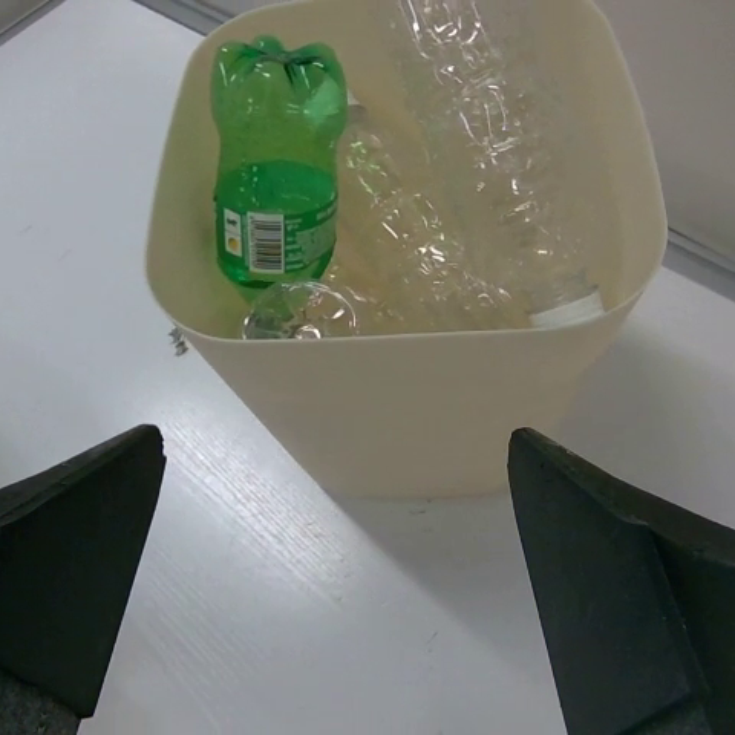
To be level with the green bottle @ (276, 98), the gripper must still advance 0.166 m.
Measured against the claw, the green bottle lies left.
